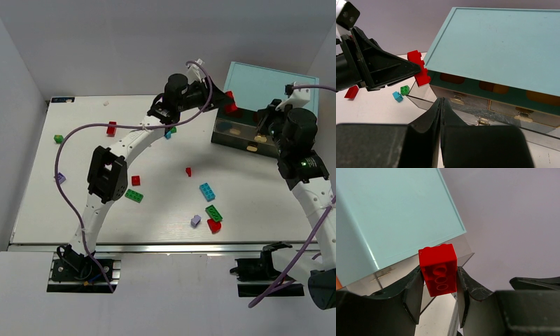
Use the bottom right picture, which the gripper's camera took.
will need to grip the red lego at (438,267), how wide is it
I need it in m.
0.033 metres

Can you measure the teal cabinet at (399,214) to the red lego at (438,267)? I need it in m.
0.118 metres

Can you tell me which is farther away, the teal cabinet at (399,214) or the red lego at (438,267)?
The teal cabinet

